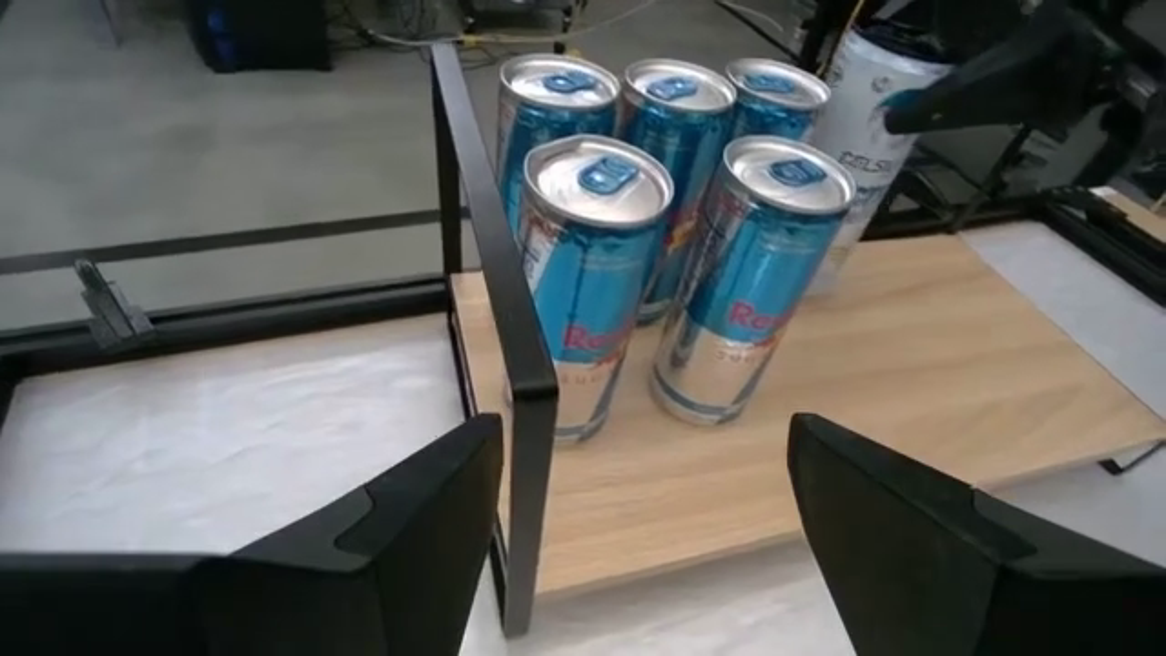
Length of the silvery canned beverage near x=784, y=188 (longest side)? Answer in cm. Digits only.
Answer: 13.5
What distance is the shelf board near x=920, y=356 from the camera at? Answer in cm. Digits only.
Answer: 35.8
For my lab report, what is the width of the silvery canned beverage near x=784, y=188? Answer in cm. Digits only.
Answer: 4.6
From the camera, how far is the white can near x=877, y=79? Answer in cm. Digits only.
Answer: 27.6
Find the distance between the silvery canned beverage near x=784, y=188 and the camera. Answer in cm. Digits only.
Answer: 21.3
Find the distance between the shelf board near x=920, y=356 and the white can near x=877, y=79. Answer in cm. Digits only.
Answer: 17.0
